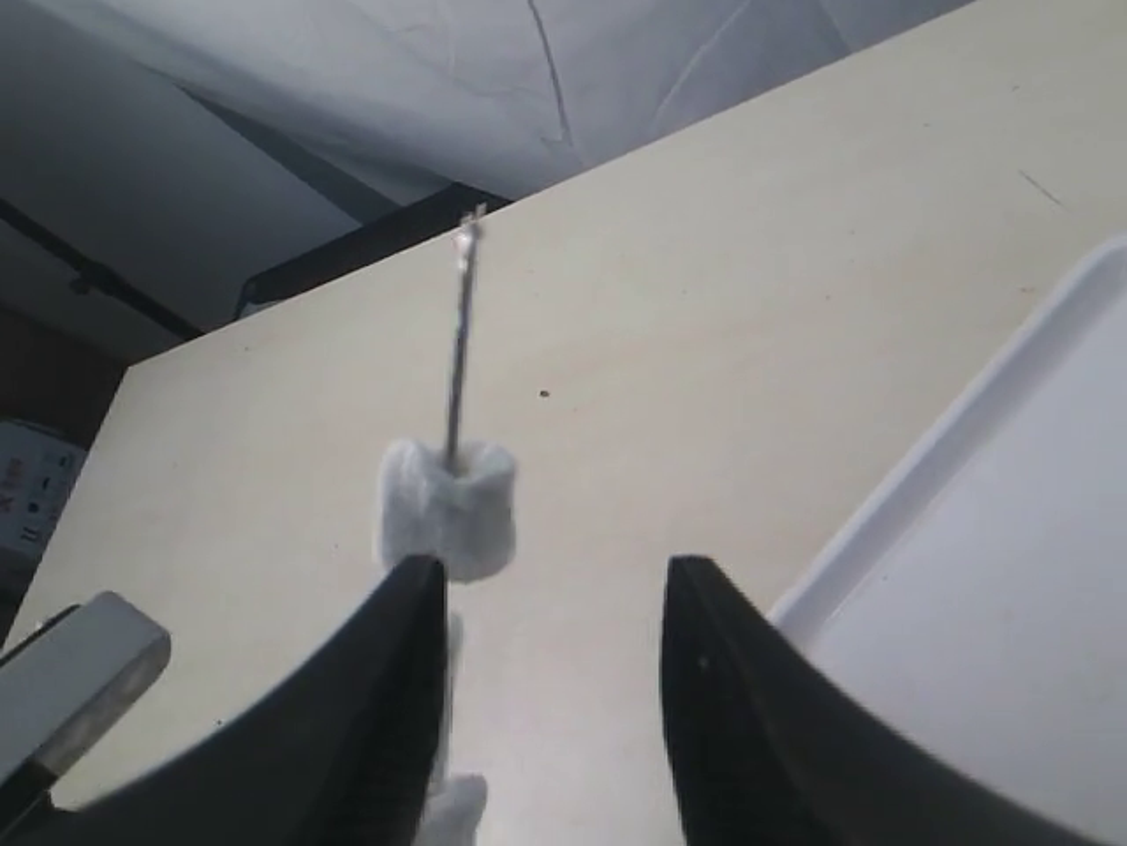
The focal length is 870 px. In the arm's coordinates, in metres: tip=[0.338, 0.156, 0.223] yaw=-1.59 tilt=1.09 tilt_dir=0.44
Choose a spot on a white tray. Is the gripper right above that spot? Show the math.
White tray: at (964, 607)
Where the gripper would land: (1033, 800)
Gap right in the picture ~ -0.006 m
Gap up in the picture ~ 0.065 m
Picture right, in the arm's axes = (cos(yaw), sin(yaw)) = (cos(-1.59), sin(-1.59)) = (-0.019, -1.000)
Picture up, in the arm's axes = (-sin(yaw), cos(yaw)) = (1.000, -0.019)
Move = gap right * picture right + gap up * picture up = -0.006 * (-0.019, -1.000) + 0.065 * (1.000, -0.019) = (0.065, 0.005) m
Goal = tip + move = (0.338, 0.156) + (0.065, 0.005) = (0.403, 0.161) m
Distance to move = sqrt(0.065**2 + 0.005**2) = 0.065 m
Lined up (within 0.02 m)? 0.065 >= 0.02, so no
